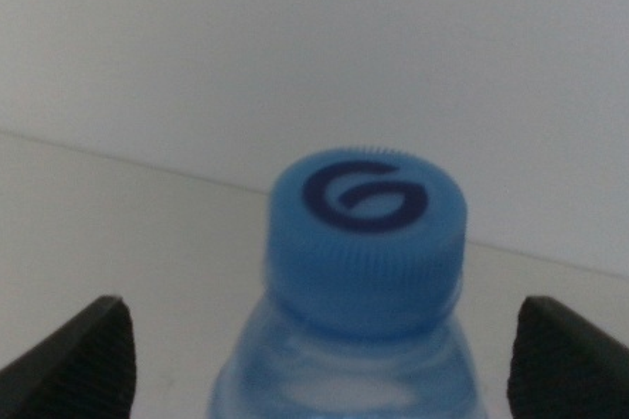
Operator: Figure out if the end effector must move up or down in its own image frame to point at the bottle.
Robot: down
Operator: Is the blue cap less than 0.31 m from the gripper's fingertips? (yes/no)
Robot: yes
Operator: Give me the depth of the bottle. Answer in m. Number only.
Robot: 0.274
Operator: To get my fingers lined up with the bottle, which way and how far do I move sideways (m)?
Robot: right by 0.018
